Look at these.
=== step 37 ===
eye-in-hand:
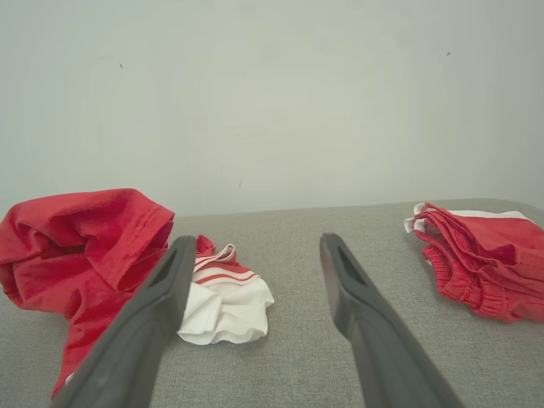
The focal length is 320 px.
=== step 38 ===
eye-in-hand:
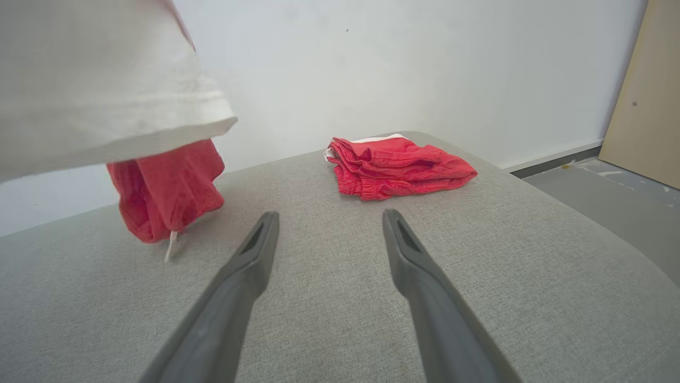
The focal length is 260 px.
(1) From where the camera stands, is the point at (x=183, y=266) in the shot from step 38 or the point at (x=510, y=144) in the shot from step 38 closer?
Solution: point at (x=183, y=266) in the shot from step 38
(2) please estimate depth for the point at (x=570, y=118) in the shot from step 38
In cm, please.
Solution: 85.3
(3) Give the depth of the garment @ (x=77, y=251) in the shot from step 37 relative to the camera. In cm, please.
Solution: 26.4
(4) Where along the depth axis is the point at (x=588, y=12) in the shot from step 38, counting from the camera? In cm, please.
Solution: 69.0
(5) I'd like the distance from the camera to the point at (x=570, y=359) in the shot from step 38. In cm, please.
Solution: 16.4
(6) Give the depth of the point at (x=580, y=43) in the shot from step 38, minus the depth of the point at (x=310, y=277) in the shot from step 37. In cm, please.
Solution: 41.4
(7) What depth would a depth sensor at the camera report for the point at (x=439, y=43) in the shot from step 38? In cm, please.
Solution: 64.2
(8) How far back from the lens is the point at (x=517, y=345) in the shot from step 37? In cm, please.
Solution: 22.4
